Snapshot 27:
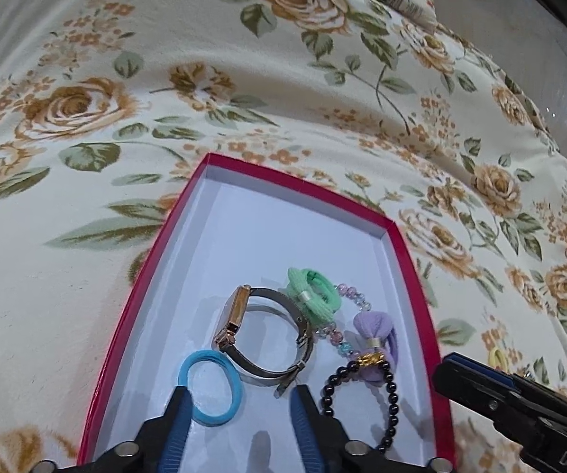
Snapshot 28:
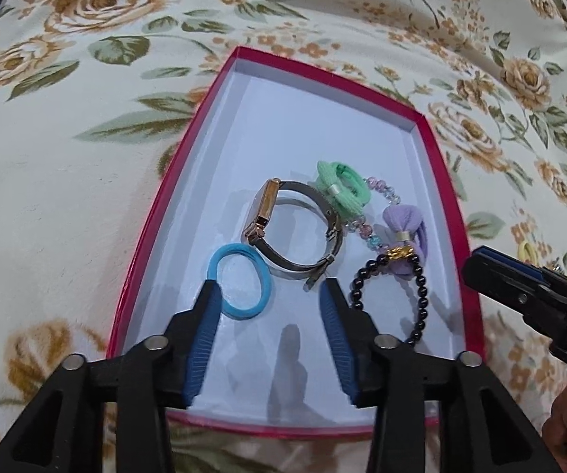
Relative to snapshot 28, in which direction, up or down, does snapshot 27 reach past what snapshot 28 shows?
Up

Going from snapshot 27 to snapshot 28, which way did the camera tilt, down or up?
Down

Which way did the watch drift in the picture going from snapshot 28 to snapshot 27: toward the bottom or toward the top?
Toward the bottom

